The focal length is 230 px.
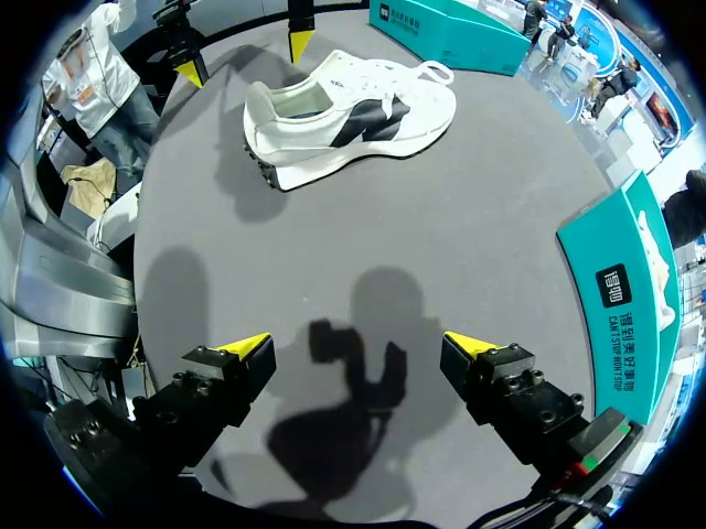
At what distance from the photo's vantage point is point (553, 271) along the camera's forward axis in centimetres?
23.9

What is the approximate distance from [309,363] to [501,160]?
37.7cm

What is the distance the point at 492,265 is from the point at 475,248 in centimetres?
2.9

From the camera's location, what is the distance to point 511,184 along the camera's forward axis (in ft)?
0.91

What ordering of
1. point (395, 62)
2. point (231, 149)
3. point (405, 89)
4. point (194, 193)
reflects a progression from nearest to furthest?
point (405, 89) < point (194, 193) < point (231, 149) < point (395, 62)

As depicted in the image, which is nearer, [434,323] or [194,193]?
[434,323]

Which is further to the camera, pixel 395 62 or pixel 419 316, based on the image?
pixel 395 62

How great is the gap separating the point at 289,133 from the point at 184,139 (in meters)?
0.29

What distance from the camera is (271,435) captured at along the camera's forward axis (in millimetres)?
180

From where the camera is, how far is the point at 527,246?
0.819 ft

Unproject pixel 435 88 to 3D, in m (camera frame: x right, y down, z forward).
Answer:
(0.104, -0.224, 0.246)

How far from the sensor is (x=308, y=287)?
23.1 centimetres

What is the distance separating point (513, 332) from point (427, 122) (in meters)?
0.28

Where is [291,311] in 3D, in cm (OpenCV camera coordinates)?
(-6.7, 5.8, 22.3)

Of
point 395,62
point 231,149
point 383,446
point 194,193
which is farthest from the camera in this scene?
point 395,62

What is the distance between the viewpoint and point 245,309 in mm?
222

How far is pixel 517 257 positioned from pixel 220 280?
0.36m

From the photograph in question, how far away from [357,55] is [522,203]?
44.6 centimetres

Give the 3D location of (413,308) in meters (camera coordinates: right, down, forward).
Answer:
(0.055, 0.054, 0.227)

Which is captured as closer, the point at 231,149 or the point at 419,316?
the point at 419,316

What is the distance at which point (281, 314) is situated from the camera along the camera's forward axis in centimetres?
22.2

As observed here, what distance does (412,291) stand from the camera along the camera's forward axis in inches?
9.13

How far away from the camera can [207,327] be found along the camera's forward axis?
0.21m
